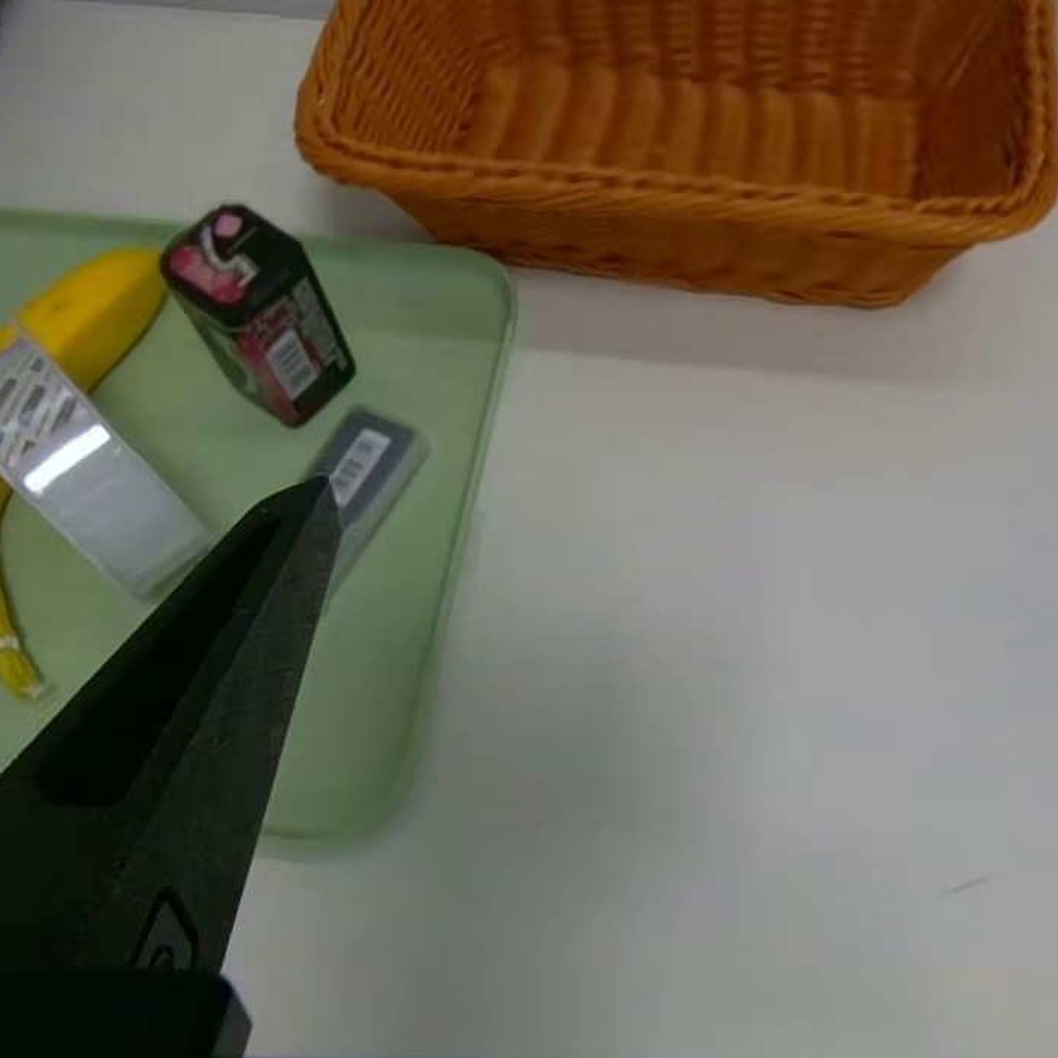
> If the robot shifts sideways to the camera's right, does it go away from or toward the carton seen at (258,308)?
away from
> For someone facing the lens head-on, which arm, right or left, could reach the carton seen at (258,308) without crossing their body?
right
